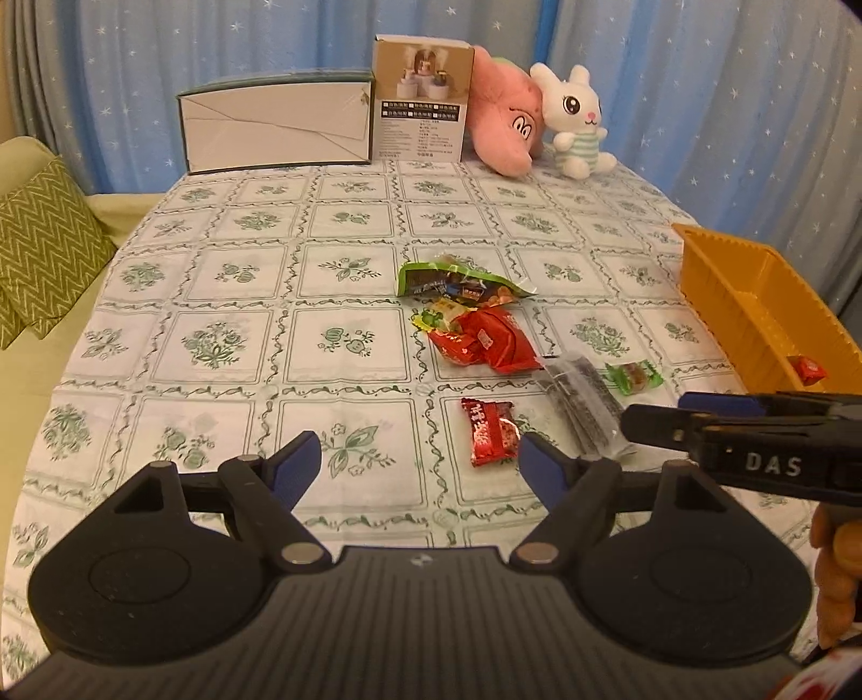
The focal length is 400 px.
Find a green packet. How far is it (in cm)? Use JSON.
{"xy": [465, 285], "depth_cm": 30.6}
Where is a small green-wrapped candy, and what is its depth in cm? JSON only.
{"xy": [630, 377], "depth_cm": 26.3}
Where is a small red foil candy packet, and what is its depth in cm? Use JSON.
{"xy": [495, 433], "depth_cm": 22.3}
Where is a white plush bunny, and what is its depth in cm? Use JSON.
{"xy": [570, 105], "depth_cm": 48.8}
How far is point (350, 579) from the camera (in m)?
0.05
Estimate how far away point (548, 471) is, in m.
0.11
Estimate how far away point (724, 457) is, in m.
0.12
